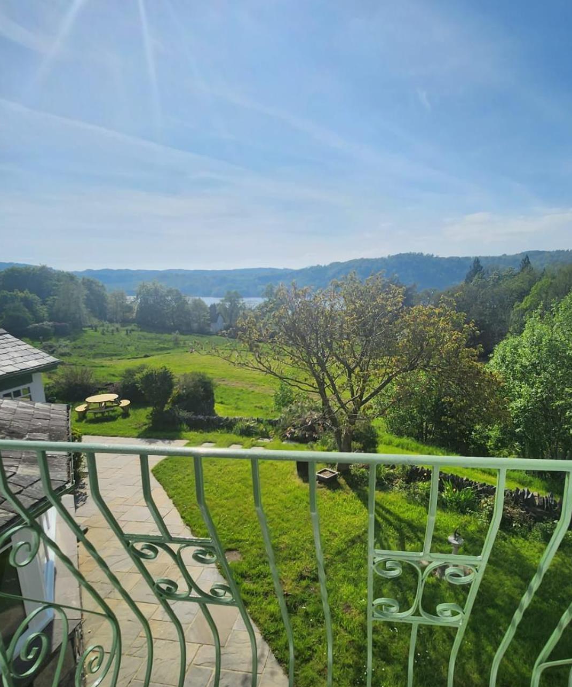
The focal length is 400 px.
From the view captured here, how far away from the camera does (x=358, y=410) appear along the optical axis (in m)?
6.81

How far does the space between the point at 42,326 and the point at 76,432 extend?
7.75 ft

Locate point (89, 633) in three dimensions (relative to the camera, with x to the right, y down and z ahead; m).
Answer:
(-1.53, 2.30, 3.18)

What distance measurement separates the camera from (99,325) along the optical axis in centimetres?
1073

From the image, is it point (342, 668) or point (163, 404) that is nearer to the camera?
point (342, 668)

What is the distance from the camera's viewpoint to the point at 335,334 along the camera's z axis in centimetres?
680

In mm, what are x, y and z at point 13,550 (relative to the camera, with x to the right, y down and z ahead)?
(-541, 418, 835)

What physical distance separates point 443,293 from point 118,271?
8.46m

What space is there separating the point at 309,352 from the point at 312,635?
4.41 metres

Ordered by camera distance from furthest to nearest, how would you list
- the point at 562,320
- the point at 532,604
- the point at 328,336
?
the point at 562,320 > the point at 328,336 > the point at 532,604

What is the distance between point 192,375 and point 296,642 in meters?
9.07

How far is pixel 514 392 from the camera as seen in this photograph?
25.8ft

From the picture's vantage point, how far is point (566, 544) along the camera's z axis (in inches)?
190

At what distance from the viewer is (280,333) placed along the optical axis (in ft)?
23.1

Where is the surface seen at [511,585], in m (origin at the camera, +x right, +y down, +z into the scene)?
(2.38, 2.55, 3.78)

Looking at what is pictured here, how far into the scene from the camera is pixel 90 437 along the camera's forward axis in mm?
9861

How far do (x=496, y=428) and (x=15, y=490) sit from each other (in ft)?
27.3

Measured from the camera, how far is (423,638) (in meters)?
2.96

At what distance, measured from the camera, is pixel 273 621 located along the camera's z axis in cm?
323

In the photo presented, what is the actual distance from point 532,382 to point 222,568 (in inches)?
347

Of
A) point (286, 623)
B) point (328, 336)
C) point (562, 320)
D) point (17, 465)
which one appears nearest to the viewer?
point (286, 623)

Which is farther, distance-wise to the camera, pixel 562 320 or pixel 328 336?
pixel 562 320

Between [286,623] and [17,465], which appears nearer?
[286,623]
